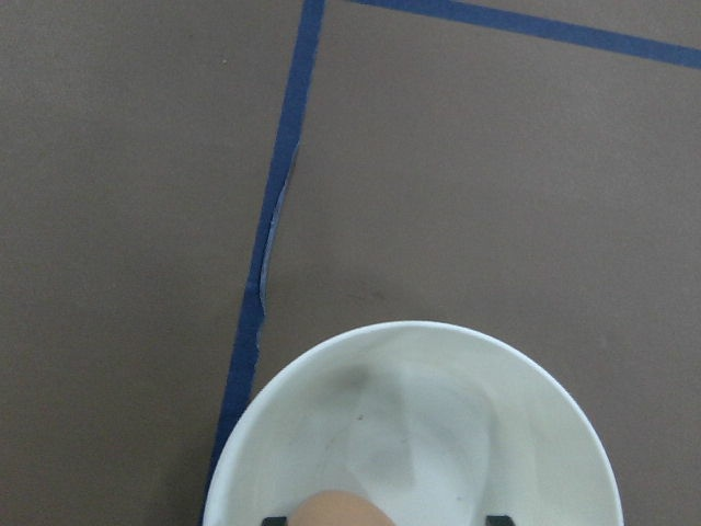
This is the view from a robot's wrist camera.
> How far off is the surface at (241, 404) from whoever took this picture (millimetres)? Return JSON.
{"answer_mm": 192}
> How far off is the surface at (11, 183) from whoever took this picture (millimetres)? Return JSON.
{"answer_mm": 200}
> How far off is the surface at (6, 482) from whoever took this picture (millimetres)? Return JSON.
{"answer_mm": 181}
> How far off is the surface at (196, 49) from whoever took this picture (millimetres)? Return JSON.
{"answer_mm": 215}
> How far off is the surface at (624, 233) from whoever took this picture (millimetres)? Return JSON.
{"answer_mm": 215}
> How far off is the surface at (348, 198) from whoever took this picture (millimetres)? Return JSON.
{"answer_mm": 209}
